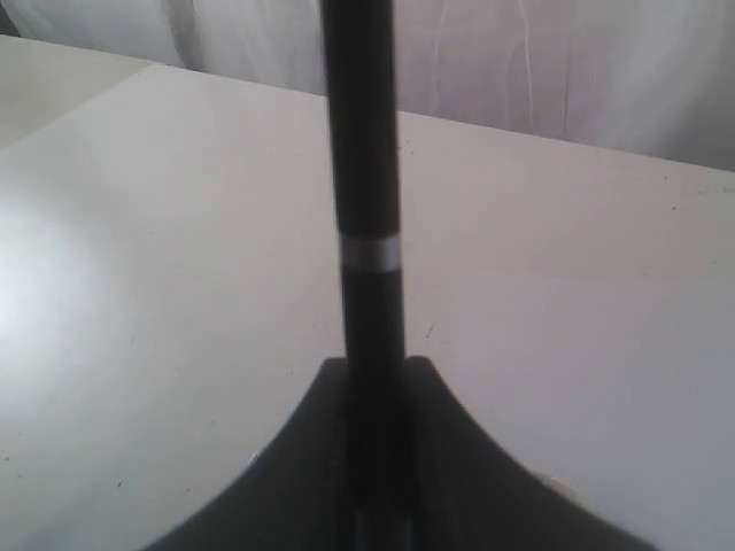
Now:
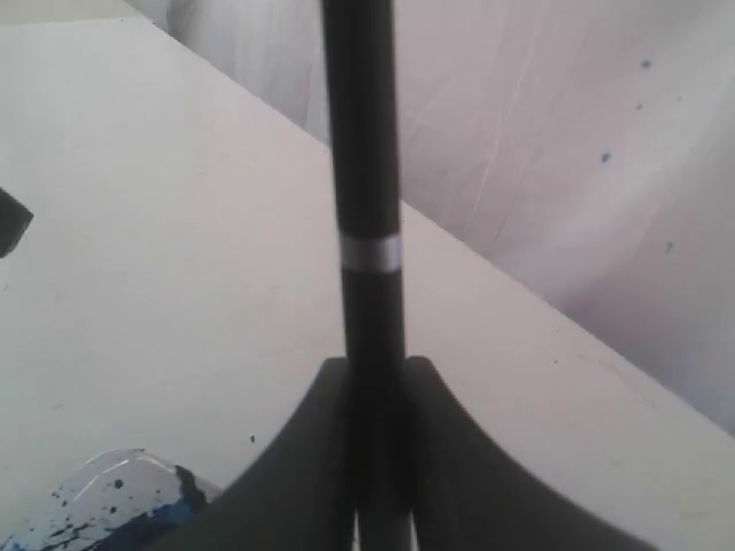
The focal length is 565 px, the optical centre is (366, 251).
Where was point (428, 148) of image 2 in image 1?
[460, 57]
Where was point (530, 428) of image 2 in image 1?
[669, 288]
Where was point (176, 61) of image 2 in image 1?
[198, 88]
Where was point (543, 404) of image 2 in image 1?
[676, 258]
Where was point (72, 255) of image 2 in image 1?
[175, 294]
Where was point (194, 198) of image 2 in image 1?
[258, 202]
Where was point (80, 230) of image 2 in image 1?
[174, 270]
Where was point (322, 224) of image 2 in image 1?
hidden
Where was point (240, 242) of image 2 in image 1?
[313, 224]
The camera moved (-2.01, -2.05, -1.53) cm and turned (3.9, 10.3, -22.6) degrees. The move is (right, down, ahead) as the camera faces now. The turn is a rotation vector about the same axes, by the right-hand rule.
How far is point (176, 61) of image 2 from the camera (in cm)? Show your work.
In image 1: (198, 88)
Lens distortion: small
With the camera's turn undone = (198, 88) rotated by (-3.9, -10.3, 22.6) degrees = (161, 46)
Disparity in x = 161 - 176 = -15 px
Pixels from centre = 161 - 366 = -205 px
Depth = (focal length × move right - pixels from centre × move ahead) / disparity = (565 × (-2.01) - (-205) × (-1.53)) / (-15) = (-1135.65 - 313.65) / (-15) = -1449.3 / (-15) = 96.6 cm
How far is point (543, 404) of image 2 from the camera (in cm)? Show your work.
In image 1: (676, 258)
Lens distortion: small
With the camera's turn undone = (676, 258) rotated by (-3.9, -10.3, 22.6) degrees = (528, 386)
Disparity in y = 386 - 404 = -18 px
Pixels from centre = 386 - 251 = 135 px
Depth = (focal length × move down - pixels from centre × move ahead) / disparity = (565 × (-2.05) - 135 × (-1.53)) / (-18) = (-1158.25 - (-206.55)) / (-18) = -951.7 / (-18) = 52.9 cm
